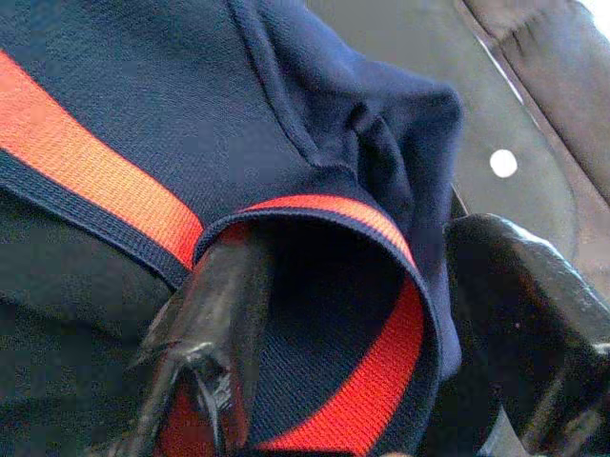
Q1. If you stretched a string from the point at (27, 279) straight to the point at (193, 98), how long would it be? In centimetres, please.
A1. 5.9 cm

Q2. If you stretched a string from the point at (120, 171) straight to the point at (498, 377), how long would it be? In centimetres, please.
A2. 9.0 cm

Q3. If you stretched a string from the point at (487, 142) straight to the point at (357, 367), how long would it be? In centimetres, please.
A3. 32.7 cm

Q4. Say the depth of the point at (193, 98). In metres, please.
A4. 0.104 m

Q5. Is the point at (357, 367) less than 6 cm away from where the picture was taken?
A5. no

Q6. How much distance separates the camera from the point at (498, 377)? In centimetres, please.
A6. 7.3 cm

